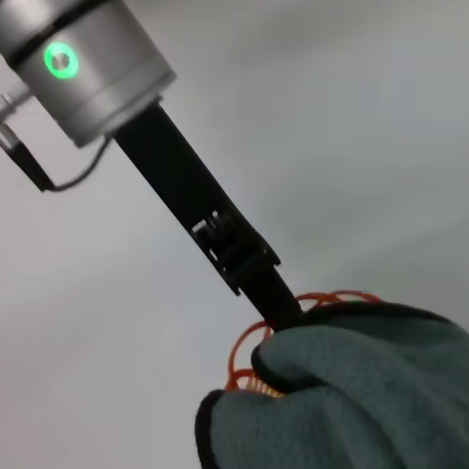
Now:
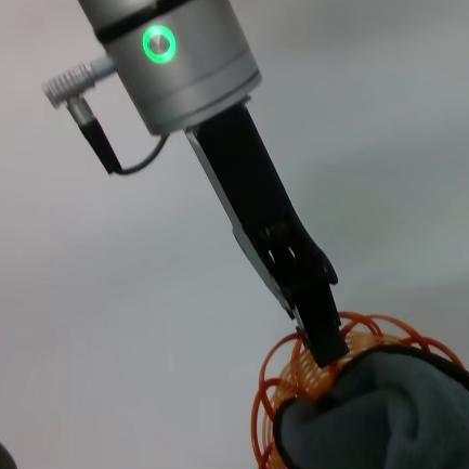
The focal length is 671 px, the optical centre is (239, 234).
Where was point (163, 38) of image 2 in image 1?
[63, 54]
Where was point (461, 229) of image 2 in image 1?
[441, 208]
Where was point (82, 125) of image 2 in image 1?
[9, 149]
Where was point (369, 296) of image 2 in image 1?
[361, 290]
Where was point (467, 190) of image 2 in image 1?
[440, 169]
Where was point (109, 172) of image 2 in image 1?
[43, 192]
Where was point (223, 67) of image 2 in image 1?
[130, 71]
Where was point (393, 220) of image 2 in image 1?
[372, 211]
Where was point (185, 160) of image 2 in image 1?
hidden
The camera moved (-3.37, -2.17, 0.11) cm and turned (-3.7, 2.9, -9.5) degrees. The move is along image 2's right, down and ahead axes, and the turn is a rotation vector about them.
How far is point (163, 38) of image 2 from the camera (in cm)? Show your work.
In image 1: (63, 54)
Lens distortion: small
With the camera's turn undone = (63, 54) rotated by (3.7, -2.9, 9.5) degrees = (59, -27)
Shift in x = 59 − 163 = -104 px
Pixels from centre = 59 − 239 = -180 px
Depth = (focal length × move right − pixels from centre × move ahead) ÷ shift = (671 × (-3.37) − (-180) × 0.11) ÷ (-104) = (-2261.27 − (-19.8)) ÷ (-104) = -2241.47 ÷ (-104) = 21.6 cm
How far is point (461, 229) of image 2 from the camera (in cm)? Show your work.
In image 1: (441, 208)
Lens distortion: small
With the camera's turn undone = (441, 208) rotated by (3.7, -2.9, 9.5) degrees = (410, 196)
Shift in x = 410 − 461 = -51 px
Pixels from centre = 410 − 239 = 171 px
Depth = (focal length × move right − pixels from centre × move ahead) ÷ shift = (671 × (-3.37) − 171 × 0.11) ÷ (-51) = (-2261.27 − 18.81) ÷ (-51) = -2280.08 ÷ (-51) = 44.7 cm
